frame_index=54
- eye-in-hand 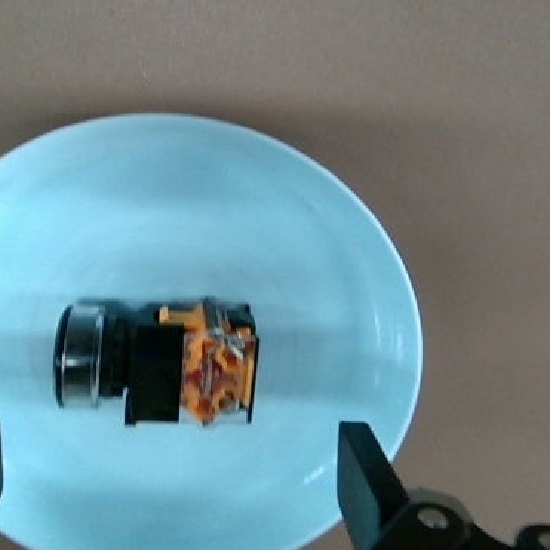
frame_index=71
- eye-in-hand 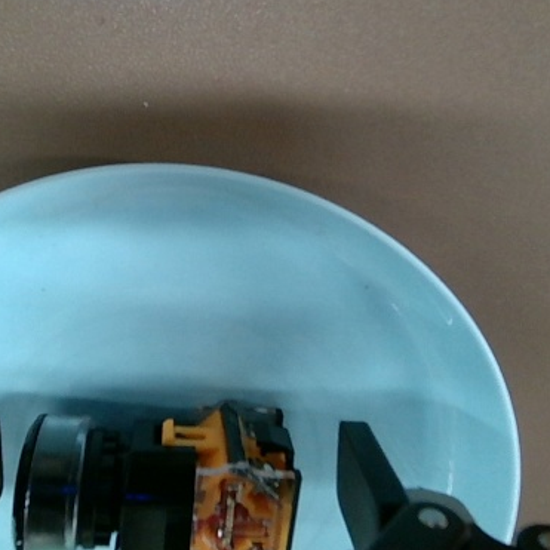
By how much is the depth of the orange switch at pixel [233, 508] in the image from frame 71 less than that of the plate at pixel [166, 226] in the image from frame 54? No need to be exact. 3 in
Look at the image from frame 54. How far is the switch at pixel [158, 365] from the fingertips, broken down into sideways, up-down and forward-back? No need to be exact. 0 in left, then 0 in up, then 1 in forward
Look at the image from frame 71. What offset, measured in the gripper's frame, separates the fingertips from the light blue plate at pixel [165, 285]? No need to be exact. 0 in left, then 2 in up, then 0 in back
